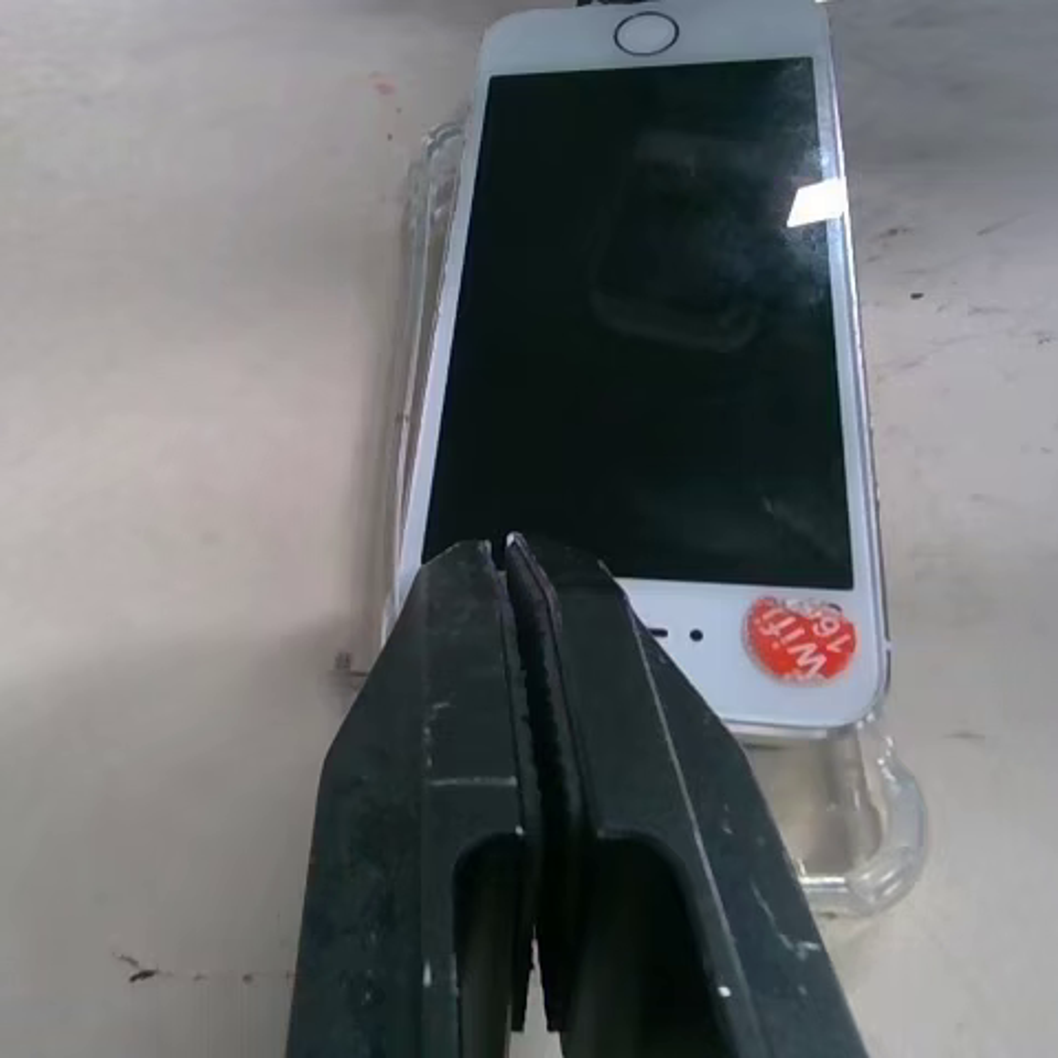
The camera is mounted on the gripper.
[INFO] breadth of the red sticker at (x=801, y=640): 0.5 inches
